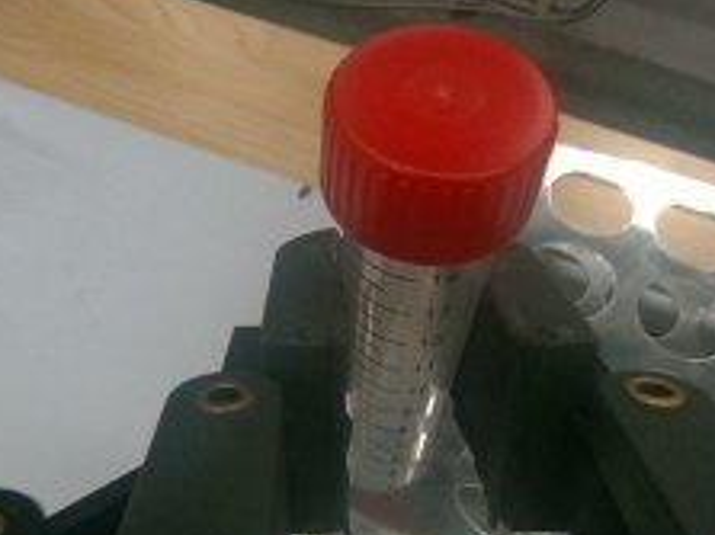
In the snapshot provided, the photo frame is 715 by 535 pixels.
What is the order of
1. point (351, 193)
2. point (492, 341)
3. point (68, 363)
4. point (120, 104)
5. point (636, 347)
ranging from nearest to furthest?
1. point (351, 193)
2. point (492, 341)
3. point (636, 347)
4. point (68, 363)
5. point (120, 104)

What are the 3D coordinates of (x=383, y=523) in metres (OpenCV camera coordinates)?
(0.004, 0.040, 0.108)

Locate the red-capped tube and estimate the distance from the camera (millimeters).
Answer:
(408, 334), 80 millimeters

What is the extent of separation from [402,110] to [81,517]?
4.9 cm

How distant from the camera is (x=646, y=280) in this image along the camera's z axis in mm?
145

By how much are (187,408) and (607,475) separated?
0.043m

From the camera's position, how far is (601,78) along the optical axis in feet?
4.485

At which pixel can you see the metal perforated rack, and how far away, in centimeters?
(710,270), 14.8 centimeters

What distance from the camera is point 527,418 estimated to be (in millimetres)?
78

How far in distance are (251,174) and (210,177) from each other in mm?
15

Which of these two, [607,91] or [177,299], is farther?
[607,91]

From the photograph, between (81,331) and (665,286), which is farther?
(81,331)

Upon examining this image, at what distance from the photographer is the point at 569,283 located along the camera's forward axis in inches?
5.66

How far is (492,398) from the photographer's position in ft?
0.274

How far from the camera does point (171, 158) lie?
0.845ft

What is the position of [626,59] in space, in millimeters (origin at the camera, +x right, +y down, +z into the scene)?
(535, -413, 1406)

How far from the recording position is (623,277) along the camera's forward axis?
0.476 feet

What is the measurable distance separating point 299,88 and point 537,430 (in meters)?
0.259

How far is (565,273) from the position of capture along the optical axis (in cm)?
14.5
